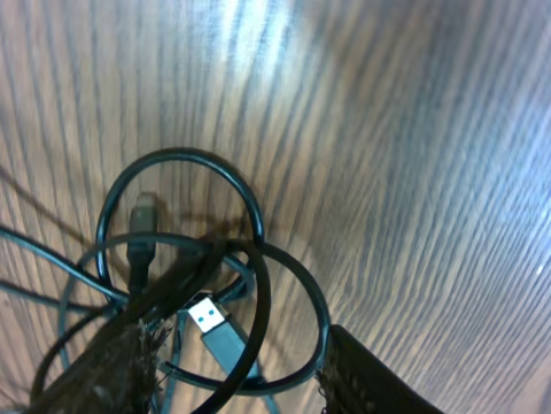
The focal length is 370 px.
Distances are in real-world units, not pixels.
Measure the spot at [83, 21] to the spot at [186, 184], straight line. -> 2.9 inches
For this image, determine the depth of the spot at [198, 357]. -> 7.7 inches
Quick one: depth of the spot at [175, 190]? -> 6.2 inches
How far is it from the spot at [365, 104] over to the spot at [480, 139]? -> 1.6 inches
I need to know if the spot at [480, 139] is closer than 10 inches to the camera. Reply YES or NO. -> YES
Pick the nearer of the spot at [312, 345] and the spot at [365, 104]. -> The spot at [365, 104]
